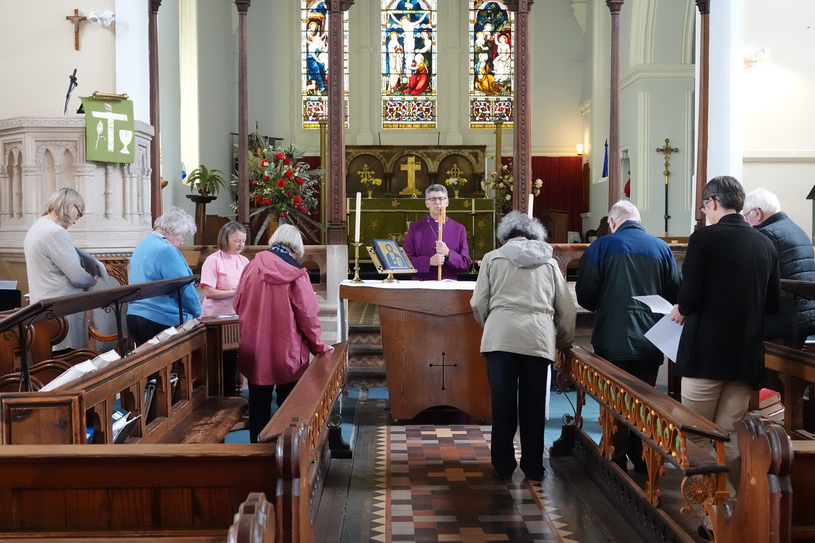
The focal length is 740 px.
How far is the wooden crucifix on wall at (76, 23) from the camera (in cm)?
638.3
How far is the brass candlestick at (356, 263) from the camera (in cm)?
483.2
